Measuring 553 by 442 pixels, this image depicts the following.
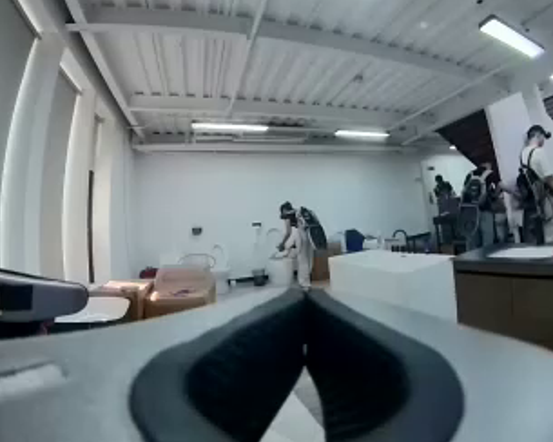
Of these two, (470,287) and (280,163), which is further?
(280,163)

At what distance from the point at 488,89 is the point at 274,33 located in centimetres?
340.1

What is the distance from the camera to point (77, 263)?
244.8 cm

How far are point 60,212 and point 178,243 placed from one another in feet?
7.813

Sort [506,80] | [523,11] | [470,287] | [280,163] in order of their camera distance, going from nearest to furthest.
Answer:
1. [470,287]
2. [523,11]
3. [506,80]
4. [280,163]

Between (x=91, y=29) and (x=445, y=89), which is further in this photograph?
(x=445, y=89)

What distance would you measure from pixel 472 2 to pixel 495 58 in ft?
4.580

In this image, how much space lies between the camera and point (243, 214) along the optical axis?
16.241 feet

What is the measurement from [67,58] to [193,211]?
122.99 inches

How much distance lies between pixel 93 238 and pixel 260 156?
120.49 inches

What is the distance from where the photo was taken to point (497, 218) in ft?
12.145

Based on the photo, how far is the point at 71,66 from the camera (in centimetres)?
196.7

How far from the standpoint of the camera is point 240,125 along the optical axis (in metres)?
3.847

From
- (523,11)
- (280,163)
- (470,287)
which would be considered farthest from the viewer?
(280,163)

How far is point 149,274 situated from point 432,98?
5342mm

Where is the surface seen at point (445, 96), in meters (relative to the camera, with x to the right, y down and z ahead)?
(2.545, -1.786, 3.375)

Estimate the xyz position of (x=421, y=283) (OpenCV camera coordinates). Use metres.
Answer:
(1.198, 0.568, 2.165)

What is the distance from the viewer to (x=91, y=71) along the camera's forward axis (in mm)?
2299

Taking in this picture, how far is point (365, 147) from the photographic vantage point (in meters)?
4.903

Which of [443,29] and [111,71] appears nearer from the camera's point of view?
[443,29]

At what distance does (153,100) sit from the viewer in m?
3.235

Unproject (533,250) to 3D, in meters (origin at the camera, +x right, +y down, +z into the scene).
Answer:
(1.333, 0.232, 1.121)

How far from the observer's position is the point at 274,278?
4.734 meters
